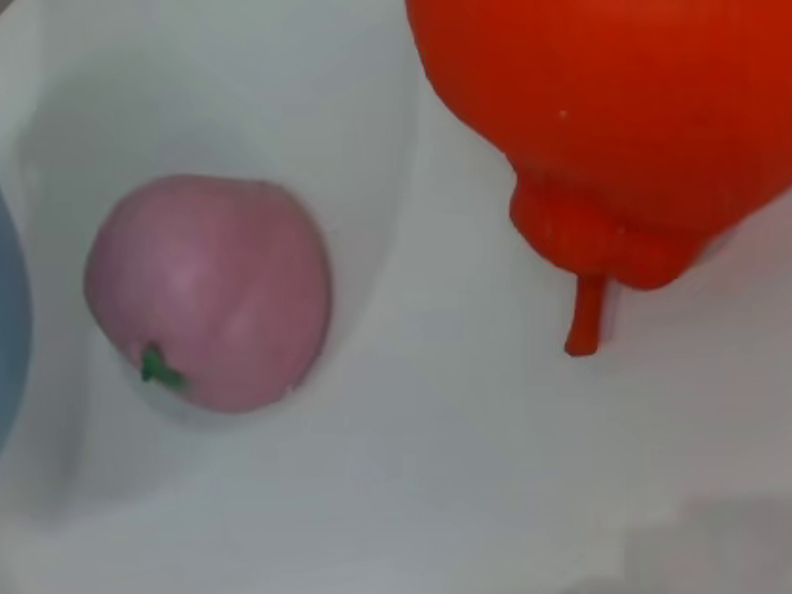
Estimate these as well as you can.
(1) How far does the red pear-shaped fruit at 644,33 lie from the point of view of this shot? No need to be exact. Tell me briefly.
Solution: 17 cm, roughly.
(2) What is the true 3D distance from the pink ball at 212,291 to the red pear-shaped fruit at 644,33? No need to be exact. Tell me briefly.
Solution: Estimated: 13 cm.
(3) Not the length, the width: how wide is the pink ball at 212,291? No need to be exact. Tell me briefly.
Solution: Best guess: 6 cm.
